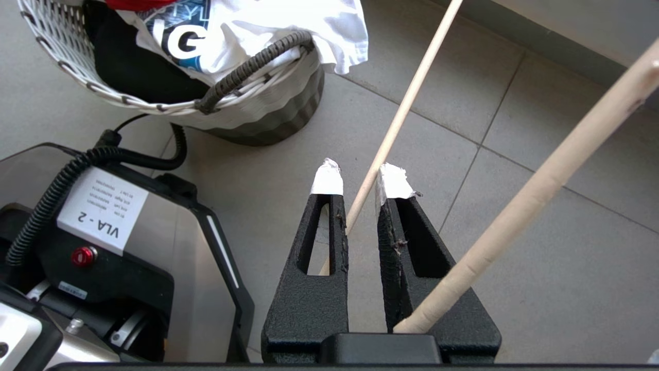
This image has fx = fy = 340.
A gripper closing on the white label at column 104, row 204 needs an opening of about 4.0 inches.
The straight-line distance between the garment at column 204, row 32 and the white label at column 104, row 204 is 10.8 inches.
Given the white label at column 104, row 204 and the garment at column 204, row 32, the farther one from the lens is the white label.
